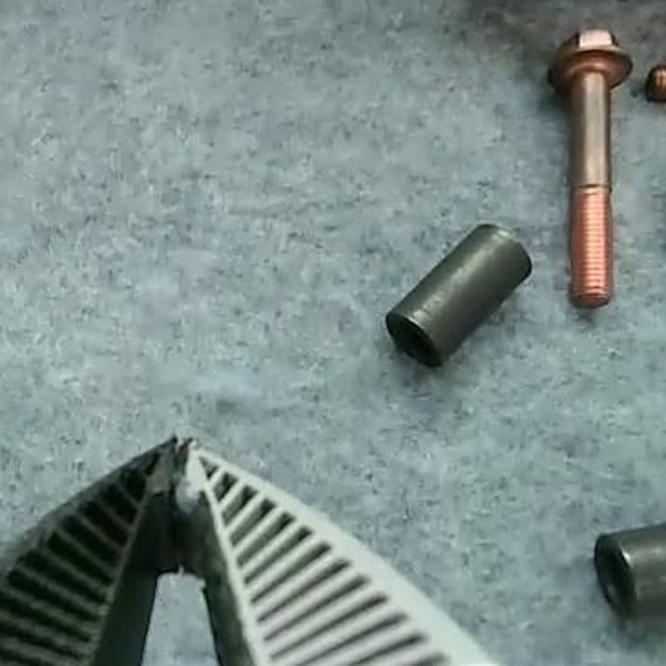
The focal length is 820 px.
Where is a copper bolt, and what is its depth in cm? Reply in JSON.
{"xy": [590, 64], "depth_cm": 22.0}
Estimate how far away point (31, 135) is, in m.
0.239
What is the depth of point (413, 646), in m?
0.087
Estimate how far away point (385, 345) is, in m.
0.207
